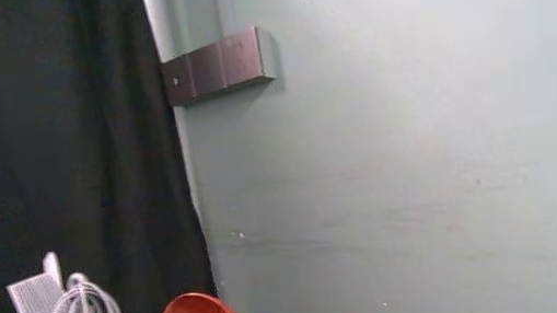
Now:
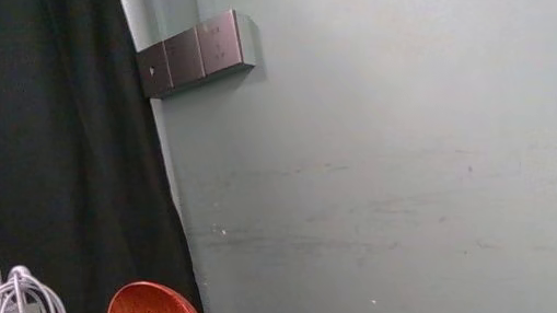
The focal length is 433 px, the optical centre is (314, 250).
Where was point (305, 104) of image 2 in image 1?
[322, 116]
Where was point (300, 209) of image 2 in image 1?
[315, 215]
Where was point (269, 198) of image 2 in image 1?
[286, 204]
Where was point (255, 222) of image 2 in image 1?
[272, 226]
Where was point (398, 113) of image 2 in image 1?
[411, 127]
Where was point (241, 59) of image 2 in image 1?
[261, 72]
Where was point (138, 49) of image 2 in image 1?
[163, 61]
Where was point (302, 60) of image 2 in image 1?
[320, 75]
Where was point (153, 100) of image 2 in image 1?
[176, 108]
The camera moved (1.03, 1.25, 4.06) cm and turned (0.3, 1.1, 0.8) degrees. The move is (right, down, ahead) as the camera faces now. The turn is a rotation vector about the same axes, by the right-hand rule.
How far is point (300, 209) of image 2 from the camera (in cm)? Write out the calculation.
Match in image 1: (315, 215)
Lens distortion: small
With the camera's turn undone = (315, 215) rotated by (-0.3, -1.1, -0.8) degrees = (306, 217)
Shift in y = 217 - 209 = 8 px, too small to triangulate
Depth by eye ≈ 78.5 cm
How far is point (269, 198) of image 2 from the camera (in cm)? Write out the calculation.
Match in image 1: (286, 204)
Lens distortion: small
With the camera's turn undone = (286, 204) rotated by (-0.3, -1.1, -0.8) degrees = (277, 207)
Shift in y = 207 - 198 = 9 px, too small to triangulate
Depth by eye ≈ 81.5 cm
